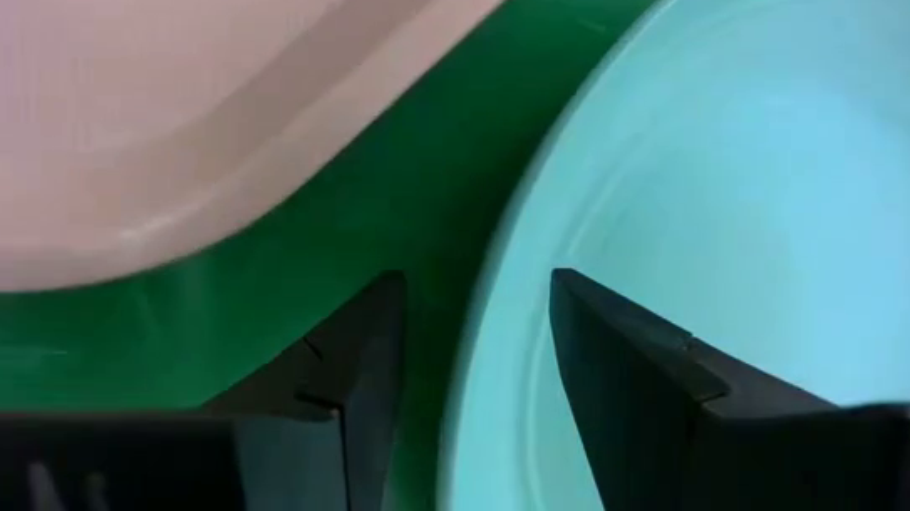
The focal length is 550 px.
With pixel columns counted from the left edge, is the plate @ (749, 185)'s column minus the centre column positive or negative?
=> positive
To shove the plate @ (749, 185) toward the middle of the image, which side of it do you press on, left or right?
=> right
